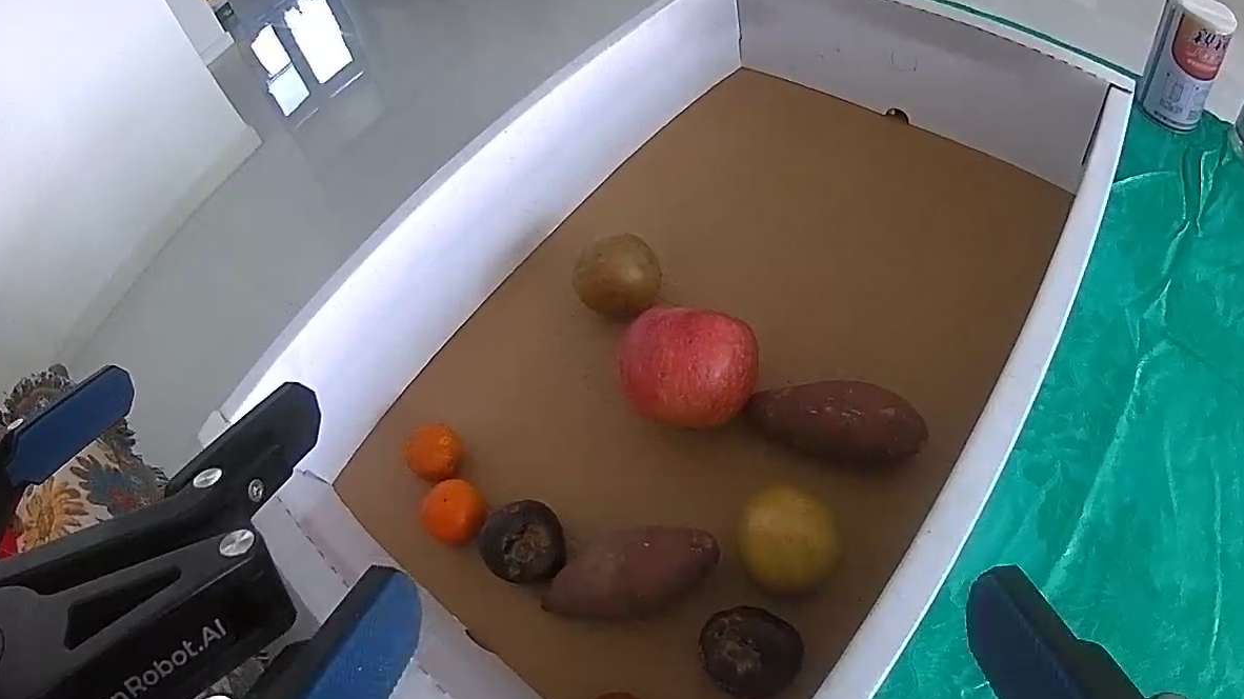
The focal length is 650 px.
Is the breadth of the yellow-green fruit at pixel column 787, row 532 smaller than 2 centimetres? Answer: no
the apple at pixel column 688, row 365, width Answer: approx. 6.2 centimetres
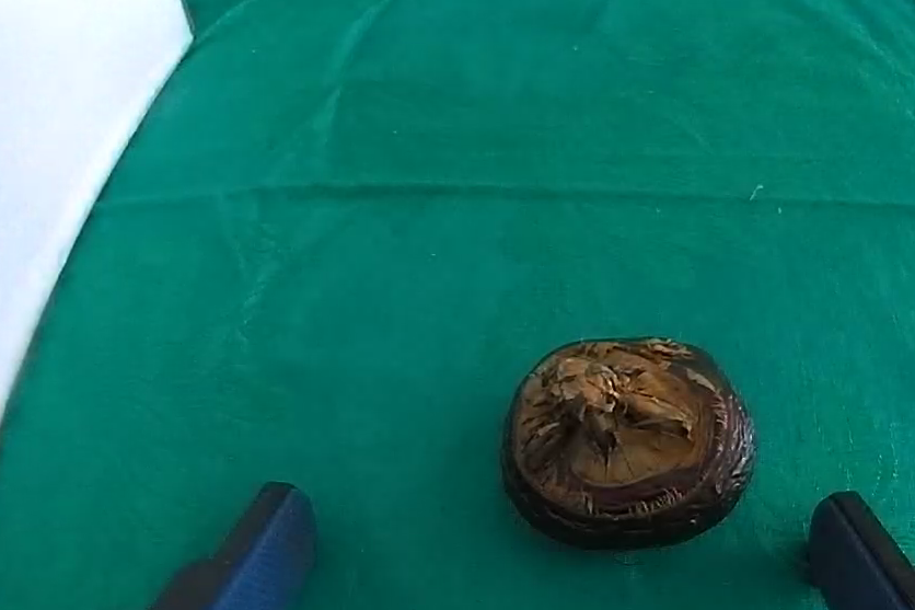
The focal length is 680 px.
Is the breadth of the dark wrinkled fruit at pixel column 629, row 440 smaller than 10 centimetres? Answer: yes
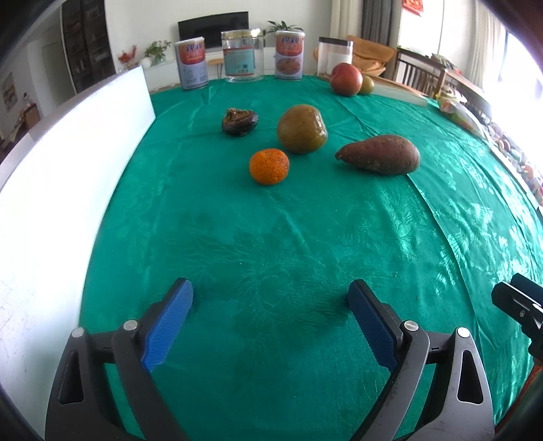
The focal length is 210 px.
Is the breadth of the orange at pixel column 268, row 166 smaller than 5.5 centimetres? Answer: yes
